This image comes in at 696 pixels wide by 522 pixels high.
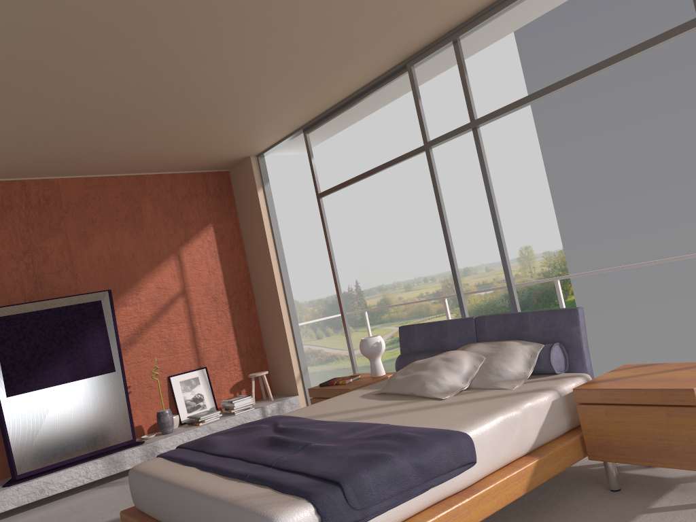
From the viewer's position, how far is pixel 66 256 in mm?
6323

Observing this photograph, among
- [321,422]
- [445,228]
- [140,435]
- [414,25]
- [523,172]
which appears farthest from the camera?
[523,172]

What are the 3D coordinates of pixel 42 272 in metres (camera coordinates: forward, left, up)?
(6.16, 3.12, -0.11)

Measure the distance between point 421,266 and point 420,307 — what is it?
1642 mm

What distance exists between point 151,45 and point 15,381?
3415 mm

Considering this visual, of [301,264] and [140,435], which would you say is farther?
[301,264]

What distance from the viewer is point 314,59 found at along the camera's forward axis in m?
4.72

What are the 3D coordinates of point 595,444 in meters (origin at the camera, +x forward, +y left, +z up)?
(3.18, -1.31, -0.97)

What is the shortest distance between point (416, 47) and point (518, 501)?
347 cm

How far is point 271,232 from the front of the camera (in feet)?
23.6

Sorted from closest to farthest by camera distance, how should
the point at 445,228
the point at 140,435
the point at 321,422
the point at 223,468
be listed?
the point at 223,468
the point at 321,422
the point at 445,228
the point at 140,435

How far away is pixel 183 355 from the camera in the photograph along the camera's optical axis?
6.89m

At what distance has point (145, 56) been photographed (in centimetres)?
406

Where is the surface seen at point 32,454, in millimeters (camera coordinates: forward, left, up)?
(5421, 2833, -1739)

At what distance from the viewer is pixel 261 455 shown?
303 cm

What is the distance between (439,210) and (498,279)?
19.4m

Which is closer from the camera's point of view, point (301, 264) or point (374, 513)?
point (374, 513)

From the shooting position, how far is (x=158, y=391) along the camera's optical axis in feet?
21.8

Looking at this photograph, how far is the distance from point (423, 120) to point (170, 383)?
3.99 metres

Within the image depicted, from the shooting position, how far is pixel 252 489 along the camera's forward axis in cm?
261

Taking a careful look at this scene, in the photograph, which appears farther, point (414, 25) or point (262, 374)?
point (262, 374)

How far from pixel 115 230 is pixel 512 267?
1938 cm

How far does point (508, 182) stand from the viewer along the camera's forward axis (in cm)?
2394
